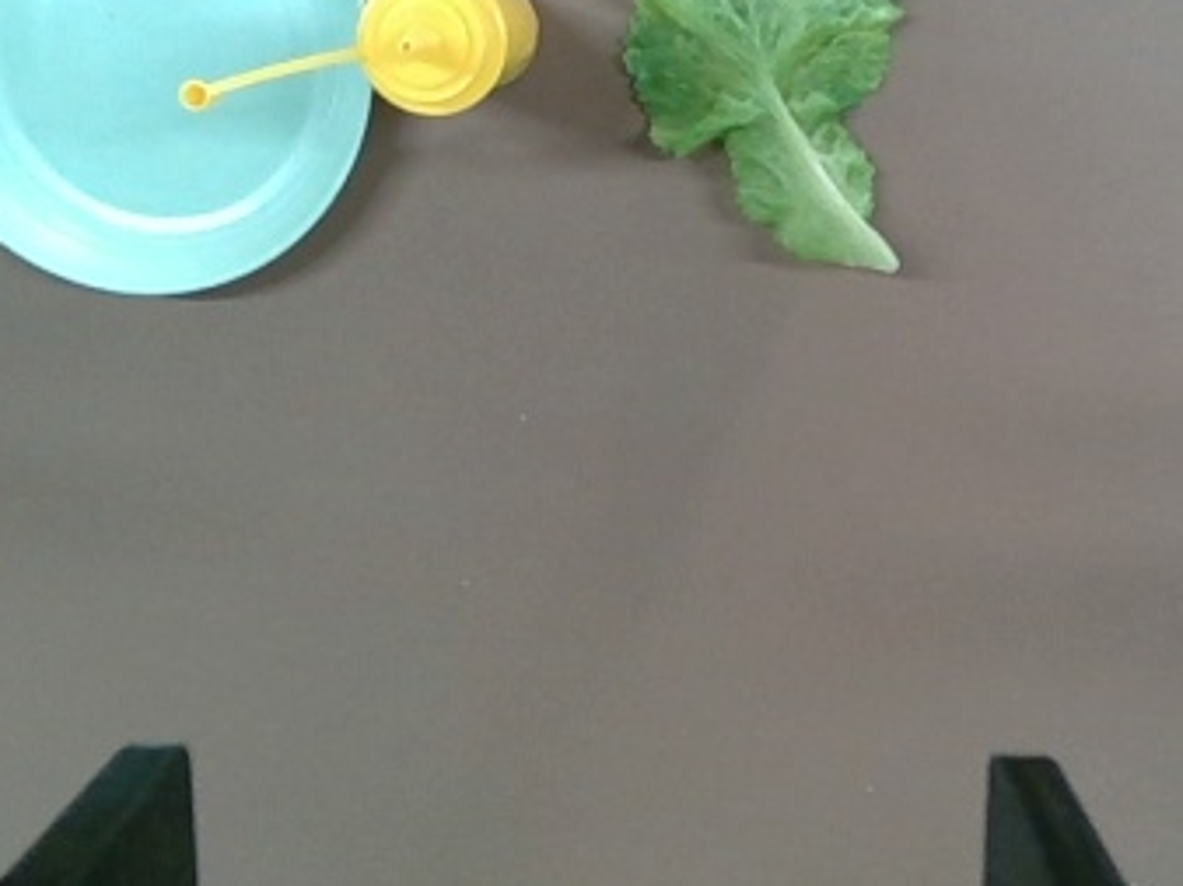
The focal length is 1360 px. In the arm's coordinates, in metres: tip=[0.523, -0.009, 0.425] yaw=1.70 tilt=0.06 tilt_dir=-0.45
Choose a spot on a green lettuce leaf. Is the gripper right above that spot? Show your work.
Green lettuce leaf: pixel (764, 22)
Spot straight below the gripper: (687, 269)
Gap right in the image ≈ 0.033 m
Gap up in the image ≈ 0.104 m
Image right, in the arm's axes = (cos(yaw), sin(yaw)) = (cos(1.70), sin(1.70)) = (-0.129, 0.992)
Image up, in the arm's axes = (-sin(yaw), cos(yaw)) = (-0.992, -0.129)
Move = gap right * image right + gap up * image up = 0.033 * (-0.129, 0.992) + 0.104 * (-0.992, -0.129) = (-0.107, 0.019) m
Goal = tip + move = (0.523, -0.009) + (-0.107, 0.019) = (0.416, 0.010) m
Distance to move = sqrt((-0.107)^2 + 0.019^2) = 0.109 m
Lined up (within 0.02 m)? 0.109 >= 0.02, so no
